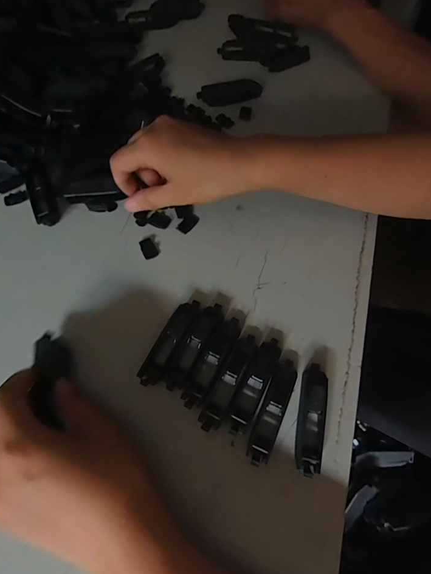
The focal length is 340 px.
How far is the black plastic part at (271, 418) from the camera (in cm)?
24.9
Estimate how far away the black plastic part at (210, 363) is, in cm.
26.2
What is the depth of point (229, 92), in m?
0.389
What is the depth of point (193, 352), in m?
0.264
